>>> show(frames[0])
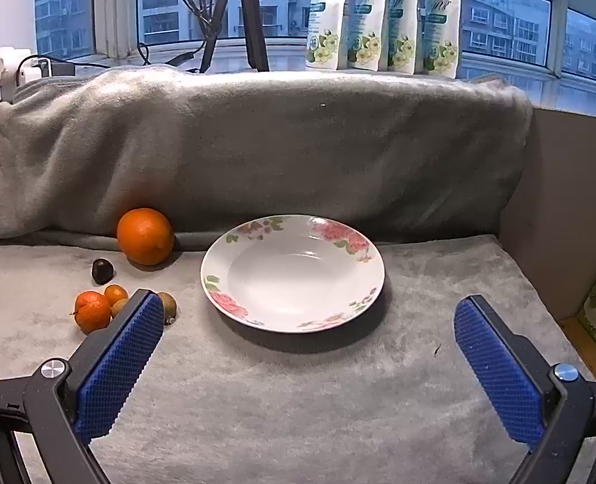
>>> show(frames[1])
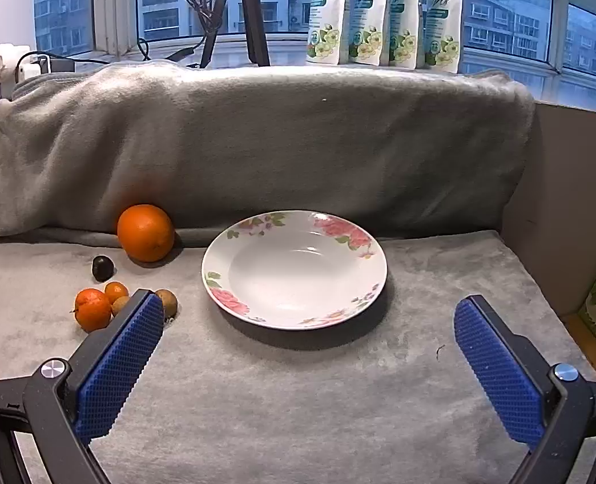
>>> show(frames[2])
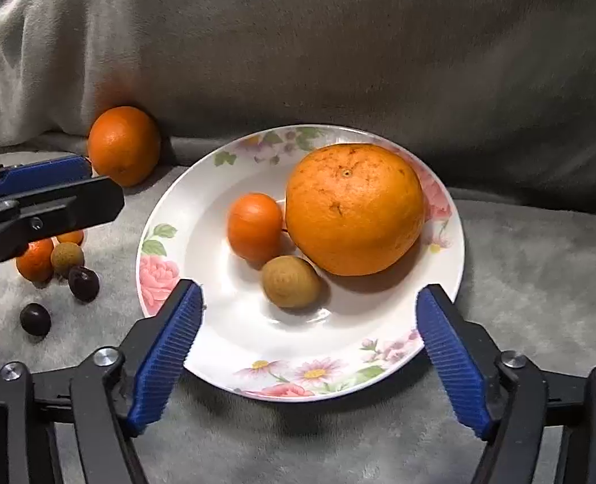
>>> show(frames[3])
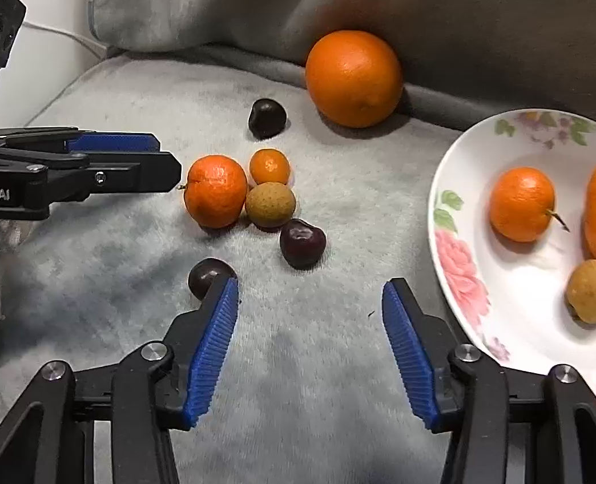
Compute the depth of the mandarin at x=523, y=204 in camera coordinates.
5.5 inches.
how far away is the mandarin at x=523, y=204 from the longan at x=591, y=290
2.1 inches.
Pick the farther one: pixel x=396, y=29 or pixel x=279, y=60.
Pixel x=279, y=60.
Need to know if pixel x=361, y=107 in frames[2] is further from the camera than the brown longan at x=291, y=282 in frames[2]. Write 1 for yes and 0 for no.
1
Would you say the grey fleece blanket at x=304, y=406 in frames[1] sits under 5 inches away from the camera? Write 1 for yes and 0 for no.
0
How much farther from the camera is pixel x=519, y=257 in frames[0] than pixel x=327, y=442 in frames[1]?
10.2 inches.
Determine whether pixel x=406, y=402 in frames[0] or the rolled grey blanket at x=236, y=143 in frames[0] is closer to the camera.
Pixel x=406, y=402 in frames[0].
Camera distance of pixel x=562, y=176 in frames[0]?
15.9 inches.
